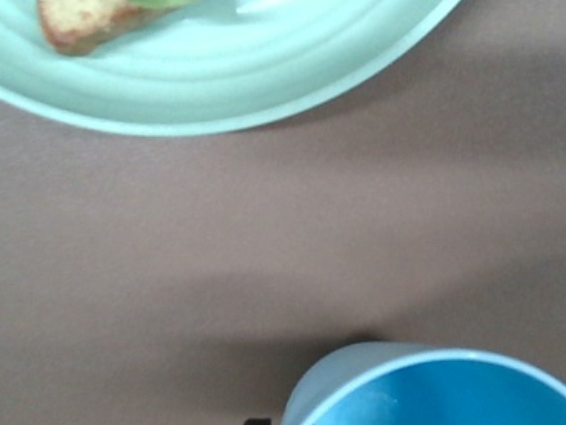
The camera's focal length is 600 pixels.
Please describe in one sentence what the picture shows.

The picture shows part of a pale green plate with a piece of bread-like food on it and a cup-like object with a blue interior, both on a brownish-grey surface.

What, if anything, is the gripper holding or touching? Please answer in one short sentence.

No gripper can be clearly seen holding or touching anything in the picture.

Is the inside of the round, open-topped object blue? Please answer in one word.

Yes

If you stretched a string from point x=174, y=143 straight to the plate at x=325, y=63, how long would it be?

about 5.5 centimeters

